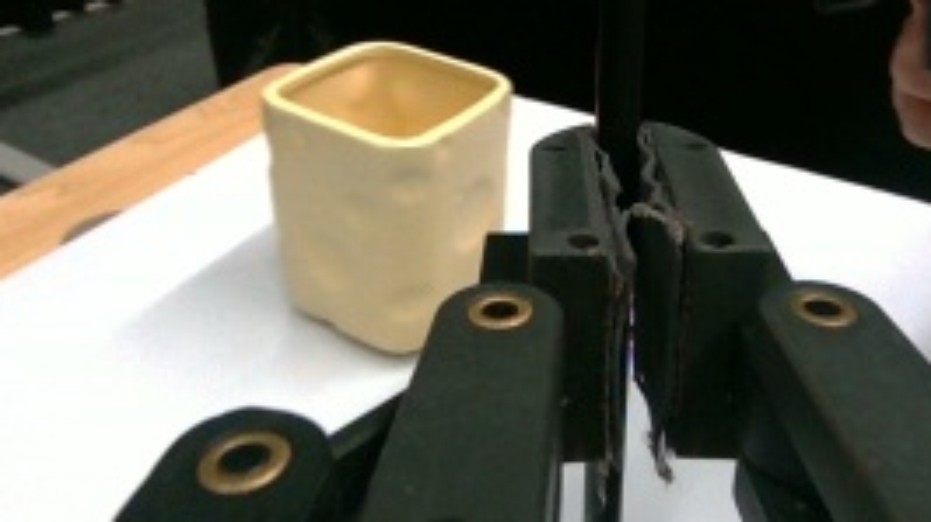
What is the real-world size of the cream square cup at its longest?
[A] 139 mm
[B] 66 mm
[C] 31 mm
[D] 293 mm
A
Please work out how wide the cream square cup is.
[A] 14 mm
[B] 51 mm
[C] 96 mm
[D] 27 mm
C
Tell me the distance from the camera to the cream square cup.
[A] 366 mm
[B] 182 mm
A
